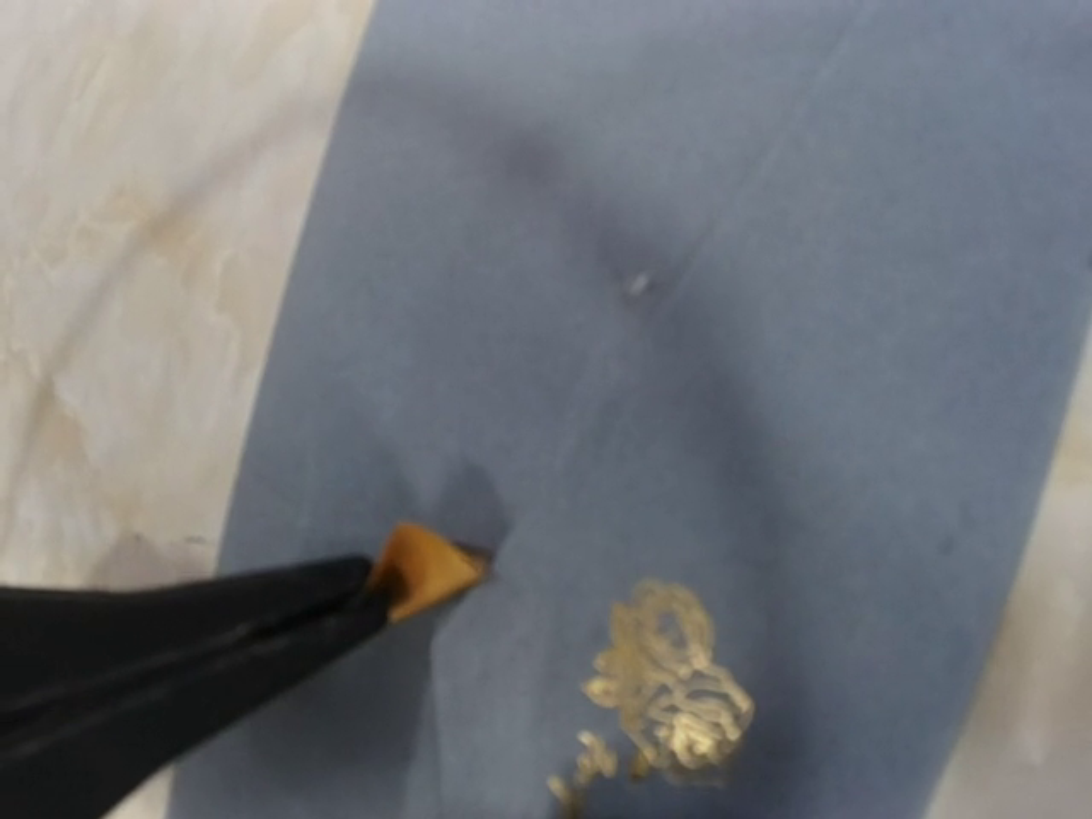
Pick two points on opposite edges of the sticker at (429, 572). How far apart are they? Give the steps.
True size ≈ 1.1 cm
Edge pixels: (402, 524), (445, 601)
Apparent size = √((445 - 402)² + (601 - 524)²) = 88 px
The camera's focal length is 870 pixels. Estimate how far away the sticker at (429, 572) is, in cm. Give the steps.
Depth = focal length × true size / apparent size = 870 × 1.1 / 88 = 10.9 cm
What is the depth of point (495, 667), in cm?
10.5
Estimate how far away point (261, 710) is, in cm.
13.0
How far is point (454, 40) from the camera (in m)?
0.123
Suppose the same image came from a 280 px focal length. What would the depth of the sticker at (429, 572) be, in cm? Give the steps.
Depth = focal length × true size / apparent size = 280 × 1.1 / 88 = 3.5 cm
